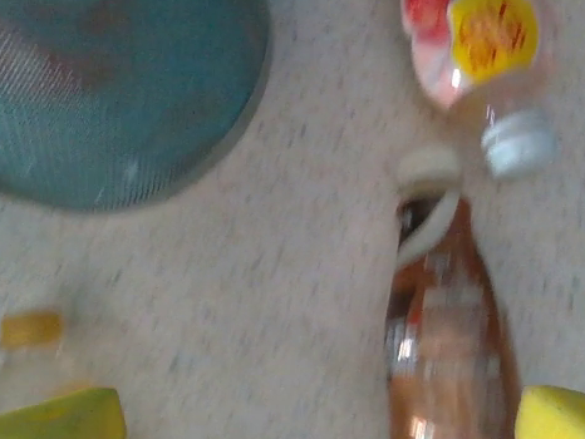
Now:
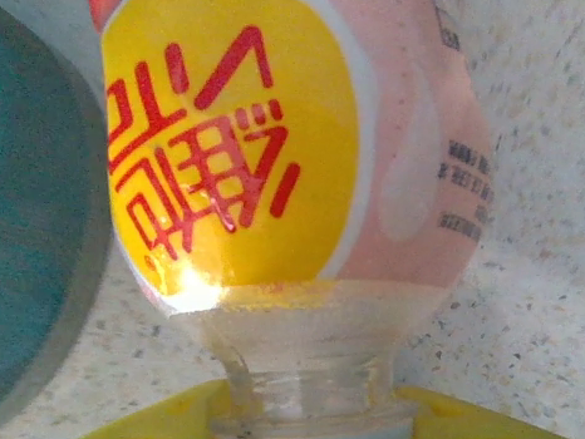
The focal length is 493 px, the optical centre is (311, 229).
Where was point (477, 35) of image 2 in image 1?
out of view
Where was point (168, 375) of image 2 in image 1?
[313, 157]
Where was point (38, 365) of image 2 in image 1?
[222, 143]
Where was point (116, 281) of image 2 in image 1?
[273, 98]
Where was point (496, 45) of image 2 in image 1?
out of view
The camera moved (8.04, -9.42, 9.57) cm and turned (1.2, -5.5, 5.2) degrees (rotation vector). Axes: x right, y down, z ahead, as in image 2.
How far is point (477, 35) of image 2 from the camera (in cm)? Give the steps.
Same point in image 1: out of view, so can't triangulate
Depth: about 18.1 cm
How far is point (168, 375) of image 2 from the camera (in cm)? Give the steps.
Same point in image 1: (313, 157)
Lens distortion: small
Corrected for the turn = (313, 157) rotated by (-1.2, 5.5, -5.2) degrees = (354, 165)
Disparity in y = 165 - 375 = -210 px
Pixels from centre = 165 - 229 = -64 px
Depth = (focal length * move down - pixels from centre * move ahead) / disparity = (493 * (-9.42) - (-64) * 9.57) / (-210) = (-4644.06 - (-612.48)) / (-210) = -4031.58 / (-210) = 19.2 cm
